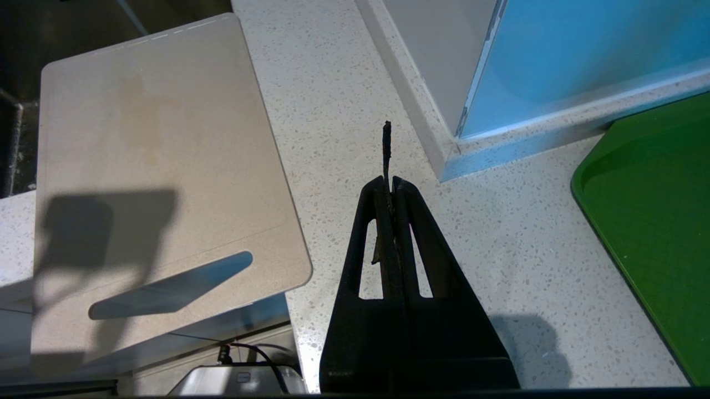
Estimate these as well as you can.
farther from viewpoint the green tray vs the board: The board
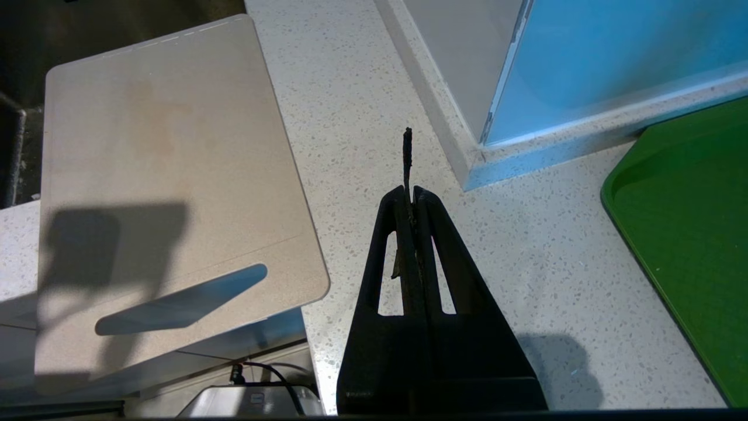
farther from viewpoint the cutting board vs the green tray: The cutting board
